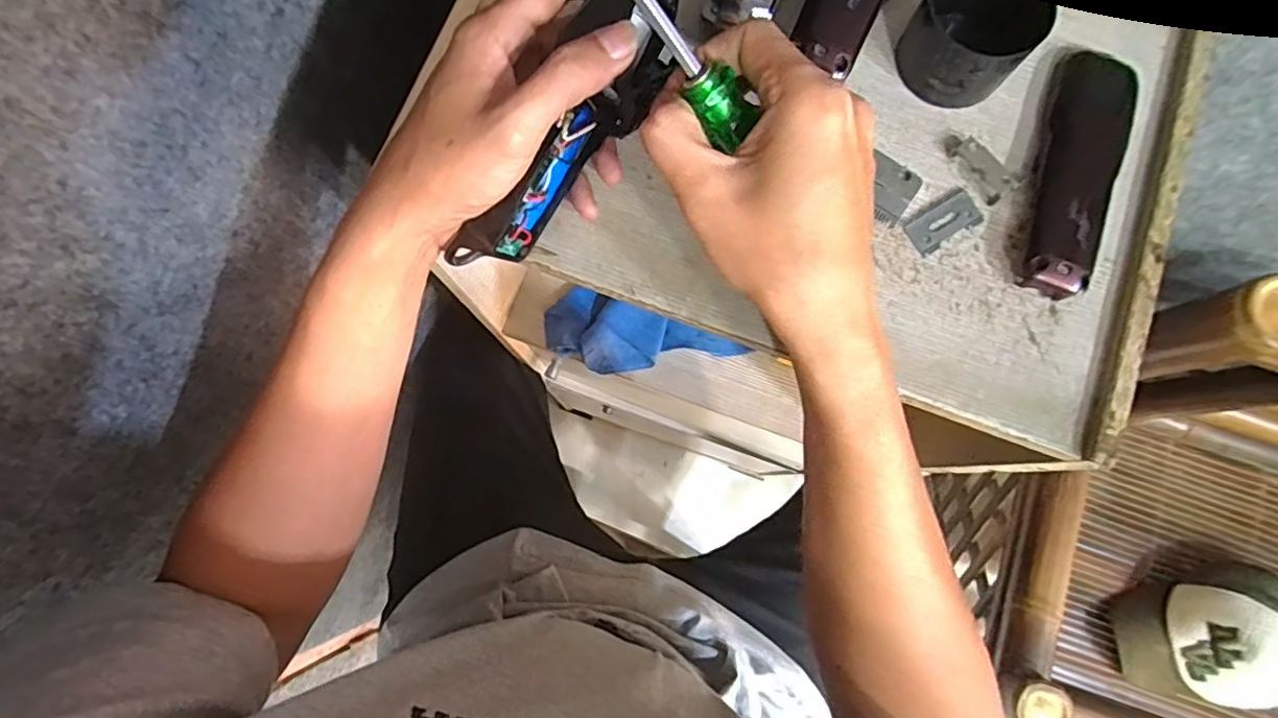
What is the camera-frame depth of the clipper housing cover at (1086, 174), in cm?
32.7
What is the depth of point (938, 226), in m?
0.32
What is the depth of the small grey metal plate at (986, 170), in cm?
32.8
